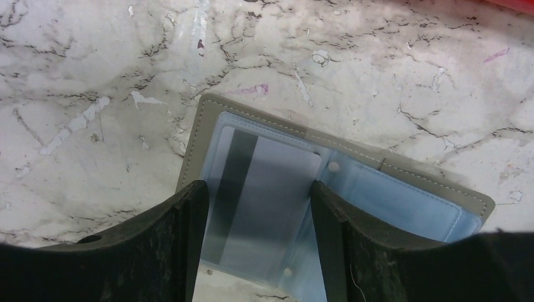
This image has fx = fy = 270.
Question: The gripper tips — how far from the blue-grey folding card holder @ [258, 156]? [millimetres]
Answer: 17

